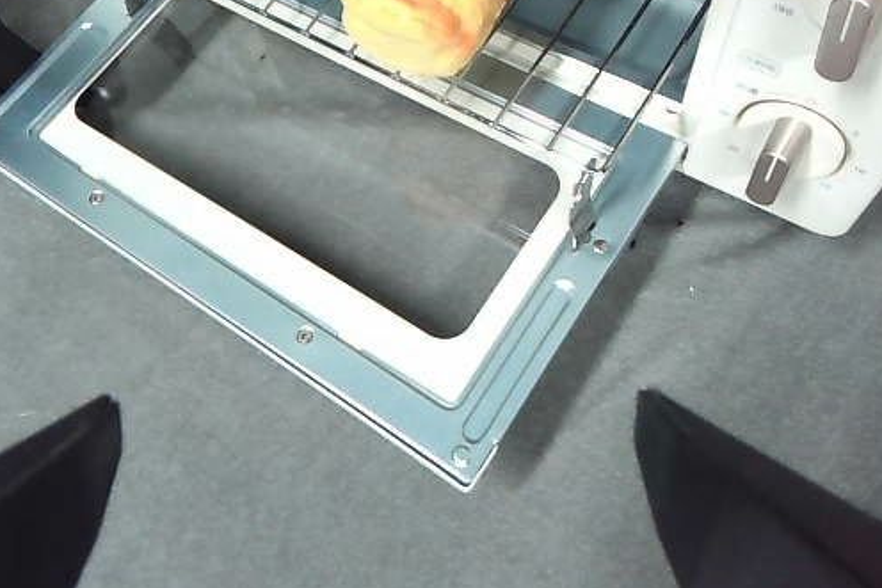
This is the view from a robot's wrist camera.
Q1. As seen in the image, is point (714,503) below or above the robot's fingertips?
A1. below

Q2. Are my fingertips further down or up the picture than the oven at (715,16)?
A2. down

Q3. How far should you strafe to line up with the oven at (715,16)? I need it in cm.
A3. right by 11 cm

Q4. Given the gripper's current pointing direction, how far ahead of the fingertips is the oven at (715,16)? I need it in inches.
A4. 6 in

